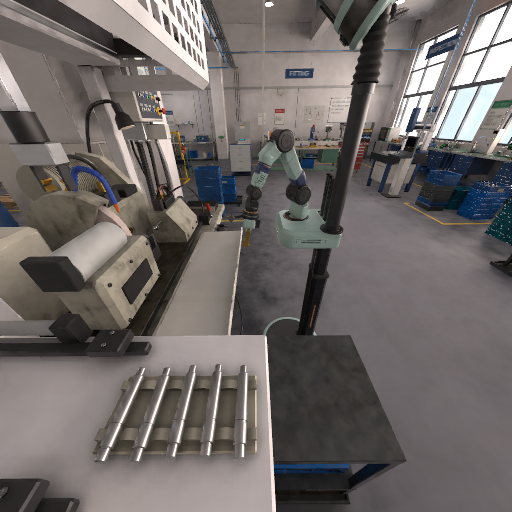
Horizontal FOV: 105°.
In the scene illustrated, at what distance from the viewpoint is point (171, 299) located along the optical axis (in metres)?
0.78

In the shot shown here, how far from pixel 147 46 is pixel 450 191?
205.17 inches

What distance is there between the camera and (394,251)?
9.109 feet

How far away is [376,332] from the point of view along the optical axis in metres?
1.72

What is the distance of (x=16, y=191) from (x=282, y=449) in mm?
2183

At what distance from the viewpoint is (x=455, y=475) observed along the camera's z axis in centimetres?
101.9

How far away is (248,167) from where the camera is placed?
6.64 meters

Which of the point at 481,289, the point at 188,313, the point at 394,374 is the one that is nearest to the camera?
the point at 188,313

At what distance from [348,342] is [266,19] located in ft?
34.21

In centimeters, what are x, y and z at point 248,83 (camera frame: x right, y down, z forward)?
(-31.5, -723.7, 820.1)

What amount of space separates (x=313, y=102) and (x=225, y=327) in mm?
10857

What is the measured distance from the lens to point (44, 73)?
3.468 ft

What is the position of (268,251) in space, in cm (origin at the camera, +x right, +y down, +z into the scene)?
(18.0, -6.5, 281.7)

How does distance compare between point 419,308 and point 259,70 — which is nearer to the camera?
point 419,308

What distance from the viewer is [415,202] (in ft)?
14.10

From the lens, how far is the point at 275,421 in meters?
0.64

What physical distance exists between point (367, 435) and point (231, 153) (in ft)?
23.25

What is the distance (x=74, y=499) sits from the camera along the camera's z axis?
25.4 cm

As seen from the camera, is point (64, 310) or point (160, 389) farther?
point (64, 310)

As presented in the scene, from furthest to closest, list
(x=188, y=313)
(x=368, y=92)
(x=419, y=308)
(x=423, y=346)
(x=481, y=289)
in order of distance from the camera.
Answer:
(x=481, y=289), (x=419, y=308), (x=423, y=346), (x=188, y=313), (x=368, y=92)

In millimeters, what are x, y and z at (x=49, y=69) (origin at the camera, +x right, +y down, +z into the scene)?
(-1107, -1000, 1048)

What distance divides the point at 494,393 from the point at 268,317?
1.62 metres
